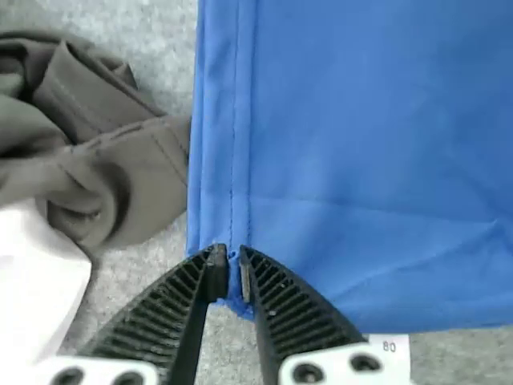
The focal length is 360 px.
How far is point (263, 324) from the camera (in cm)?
8.9
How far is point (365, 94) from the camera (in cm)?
14.8
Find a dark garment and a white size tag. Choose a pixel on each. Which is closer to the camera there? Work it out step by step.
Dark garment: pixel (52, 138), depth ~ 14.5 cm
White size tag: pixel (394, 345), depth ~ 16.7 cm
Compare the depths: 14.5 < 16.7
Answer: dark garment
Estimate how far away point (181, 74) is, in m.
0.148
